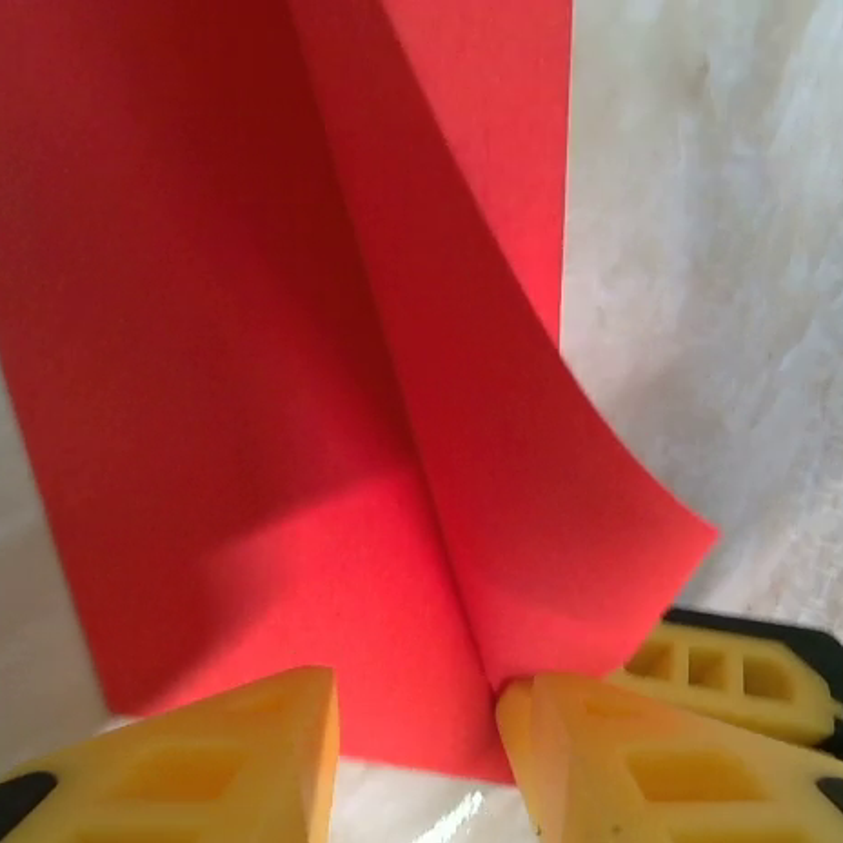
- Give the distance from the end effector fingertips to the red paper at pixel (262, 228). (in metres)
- Around 0.065 m, I'd say.
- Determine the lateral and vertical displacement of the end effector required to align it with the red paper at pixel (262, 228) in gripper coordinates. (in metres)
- Shift 0.022 m to the left and 0.057 m up.
